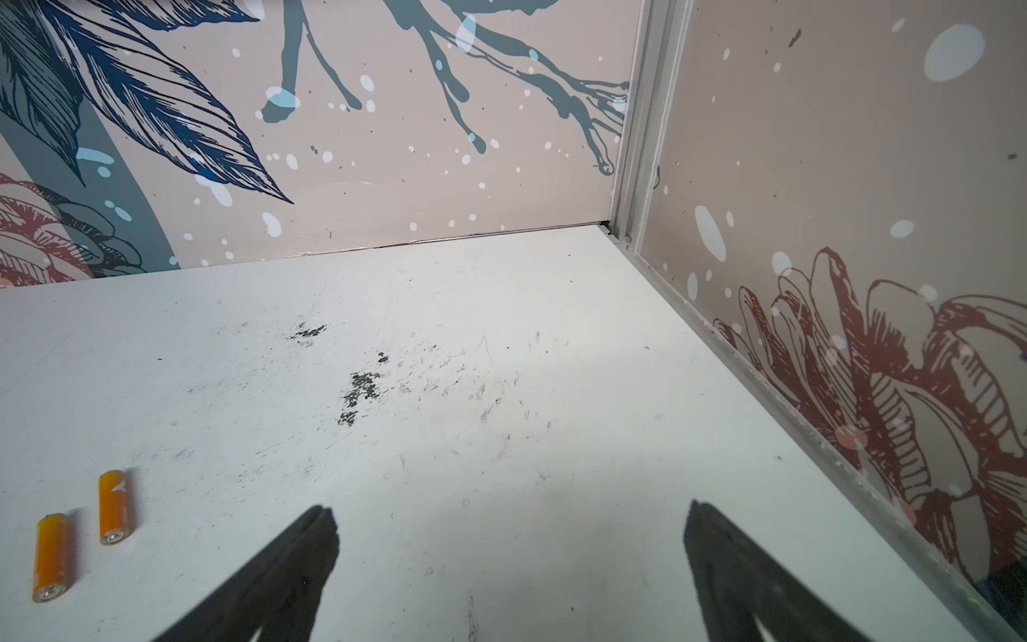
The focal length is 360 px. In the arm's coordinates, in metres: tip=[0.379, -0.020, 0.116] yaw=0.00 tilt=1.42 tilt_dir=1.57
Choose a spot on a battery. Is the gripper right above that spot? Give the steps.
Battery: at (115, 527)
Where the gripper would land: below the image
Offset right in the image ≈ -0.206 m
Offset up in the image ≈ 0.047 m
Image right, in the arm's axes = (cos(yaw), sin(yaw)) = (cos(0.00), sin(0.00)) = (1.000, 0.000)
Image up, in the arm's axes = (-sin(yaw), cos(yaw)) = (0.000, 1.000)
Move = offset right × image right + offset up × image up = -0.206 × (1.000, 0.000) + 0.047 × (0.000, 1.000) = (-0.206, 0.047) m
Goal = tip + move = (0.379, -0.020) + (-0.206, 0.047) = (0.173, 0.027) m
Distance to move = √((-0.206)² + 0.047²) = 0.211 m
Lined up (within 0.02 m)? 0.211 ≥ 0.02, so no
